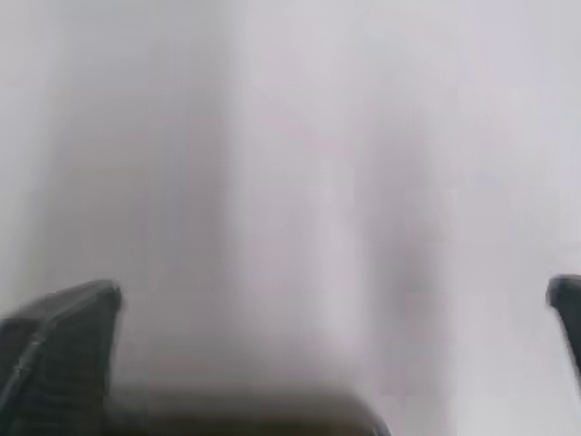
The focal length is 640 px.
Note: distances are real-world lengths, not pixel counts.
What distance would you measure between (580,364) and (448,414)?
0.142ft

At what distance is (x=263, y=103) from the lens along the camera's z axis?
0.166 m

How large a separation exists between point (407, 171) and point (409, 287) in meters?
0.029

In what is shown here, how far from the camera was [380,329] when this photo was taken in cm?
14.2

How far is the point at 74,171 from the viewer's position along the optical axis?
0.159 metres

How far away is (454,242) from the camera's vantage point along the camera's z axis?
5.87 inches

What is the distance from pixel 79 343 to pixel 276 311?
0.069 metres

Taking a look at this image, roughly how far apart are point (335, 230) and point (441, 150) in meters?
0.033

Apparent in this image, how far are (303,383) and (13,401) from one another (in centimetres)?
8.4

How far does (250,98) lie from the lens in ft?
0.545

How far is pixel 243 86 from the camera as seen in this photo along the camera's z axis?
0.168 m

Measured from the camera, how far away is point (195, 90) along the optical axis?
0.549ft

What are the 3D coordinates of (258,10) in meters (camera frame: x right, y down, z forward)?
(-0.009, -0.056, 0.176)

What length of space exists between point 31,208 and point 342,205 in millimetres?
77

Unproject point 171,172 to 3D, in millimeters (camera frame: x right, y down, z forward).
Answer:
(-30, -11, 159)

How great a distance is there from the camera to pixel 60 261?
0.488 feet

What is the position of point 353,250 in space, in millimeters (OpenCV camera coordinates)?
(14, 8, 150)

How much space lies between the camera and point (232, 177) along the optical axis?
158 millimetres
